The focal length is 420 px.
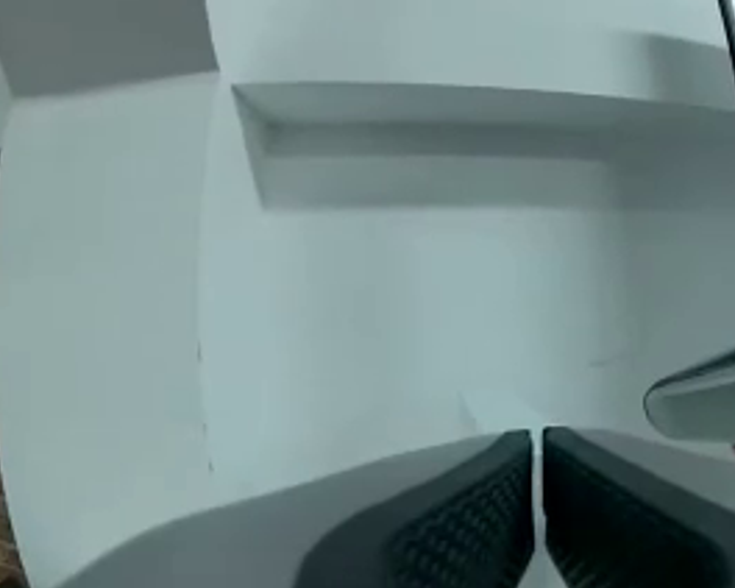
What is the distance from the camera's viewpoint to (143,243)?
57.3 centimetres

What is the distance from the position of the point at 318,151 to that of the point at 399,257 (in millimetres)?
234

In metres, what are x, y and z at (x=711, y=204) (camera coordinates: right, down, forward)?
(0.665, -0.165, 0.624)

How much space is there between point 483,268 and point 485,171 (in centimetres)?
17.3

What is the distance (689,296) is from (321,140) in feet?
2.448

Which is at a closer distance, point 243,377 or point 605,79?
point 605,79

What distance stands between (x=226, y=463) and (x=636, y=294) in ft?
2.328

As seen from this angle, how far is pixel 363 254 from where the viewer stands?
722mm

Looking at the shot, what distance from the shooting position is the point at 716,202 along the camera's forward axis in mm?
622

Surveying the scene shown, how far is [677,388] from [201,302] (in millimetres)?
537

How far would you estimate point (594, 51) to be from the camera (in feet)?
1.670

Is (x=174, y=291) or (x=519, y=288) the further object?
(x=519, y=288)

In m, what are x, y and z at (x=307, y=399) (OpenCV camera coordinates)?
(-0.103, 0.176, 0.736)

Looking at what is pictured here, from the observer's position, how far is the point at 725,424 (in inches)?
5.03

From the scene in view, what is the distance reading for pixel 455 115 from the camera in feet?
2.147

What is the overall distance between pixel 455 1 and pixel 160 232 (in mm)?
530

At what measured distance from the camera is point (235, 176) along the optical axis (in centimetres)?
64.1

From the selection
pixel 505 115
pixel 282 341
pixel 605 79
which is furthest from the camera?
pixel 282 341

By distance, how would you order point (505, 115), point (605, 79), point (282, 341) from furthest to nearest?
1. point (282, 341)
2. point (505, 115)
3. point (605, 79)

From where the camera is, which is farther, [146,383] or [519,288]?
[519,288]

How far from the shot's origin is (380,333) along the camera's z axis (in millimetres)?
719

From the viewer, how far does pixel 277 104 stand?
0.656 metres

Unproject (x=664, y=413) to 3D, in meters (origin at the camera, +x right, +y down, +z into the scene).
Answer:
(0.127, 0.060, 0.155)
